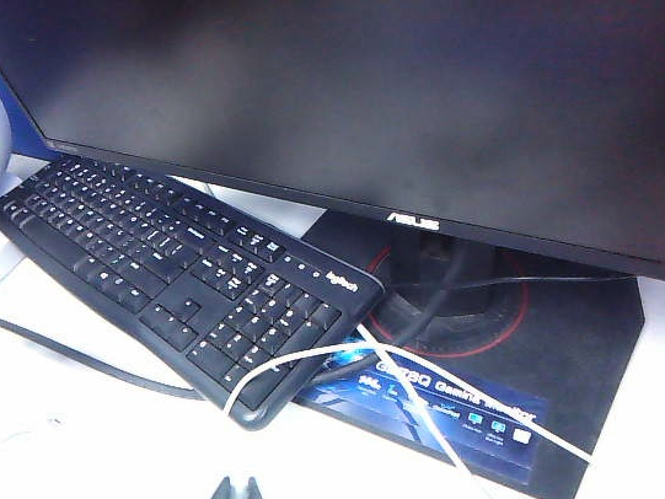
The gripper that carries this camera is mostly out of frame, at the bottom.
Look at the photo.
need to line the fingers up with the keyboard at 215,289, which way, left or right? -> left
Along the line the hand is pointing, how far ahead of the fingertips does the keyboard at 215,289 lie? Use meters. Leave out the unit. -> 0.315
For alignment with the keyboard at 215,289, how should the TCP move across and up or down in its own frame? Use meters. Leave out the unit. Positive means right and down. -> [-0.058, 0.176]
